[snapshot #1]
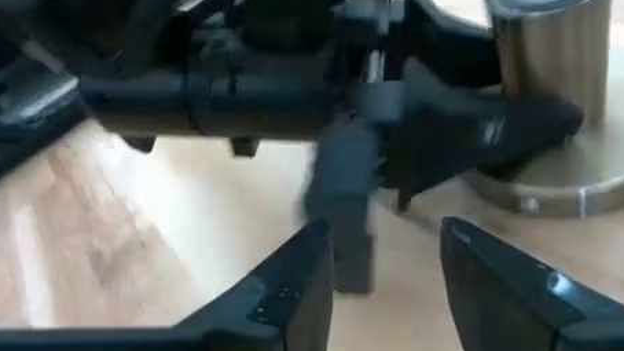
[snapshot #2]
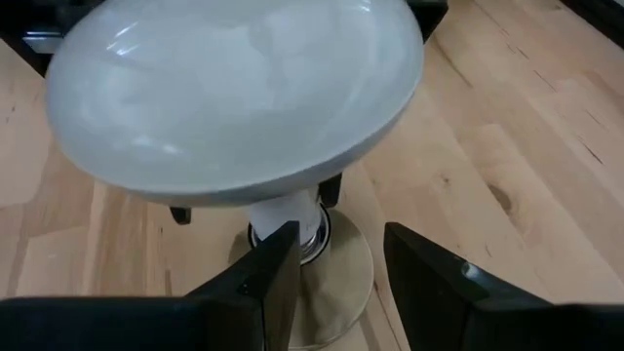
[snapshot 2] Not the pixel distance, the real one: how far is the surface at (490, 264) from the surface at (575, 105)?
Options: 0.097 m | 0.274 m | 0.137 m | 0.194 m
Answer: 0.194 m
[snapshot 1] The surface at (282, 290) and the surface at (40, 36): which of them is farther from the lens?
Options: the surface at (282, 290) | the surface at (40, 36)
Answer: the surface at (40, 36)
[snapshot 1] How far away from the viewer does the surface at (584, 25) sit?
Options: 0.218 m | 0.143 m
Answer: 0.143 m
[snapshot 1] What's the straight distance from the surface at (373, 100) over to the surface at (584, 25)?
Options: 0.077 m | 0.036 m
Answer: 0.077 m
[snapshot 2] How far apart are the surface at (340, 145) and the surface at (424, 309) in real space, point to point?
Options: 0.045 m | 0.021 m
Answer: 0.045 m
